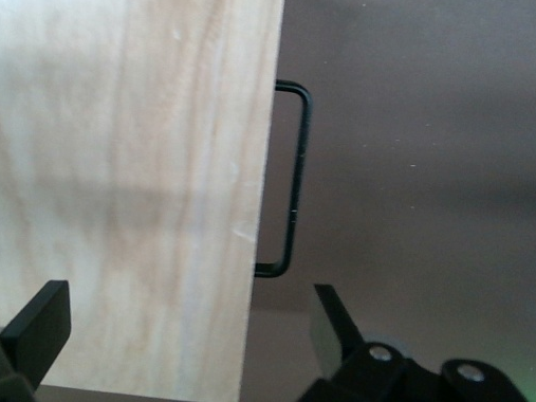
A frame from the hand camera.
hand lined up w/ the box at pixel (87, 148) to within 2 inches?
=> No
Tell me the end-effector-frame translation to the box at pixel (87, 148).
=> Left 3.0 inches / up 2.2 inches / forward 4.4 inches
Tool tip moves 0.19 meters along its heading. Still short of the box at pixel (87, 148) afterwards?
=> No
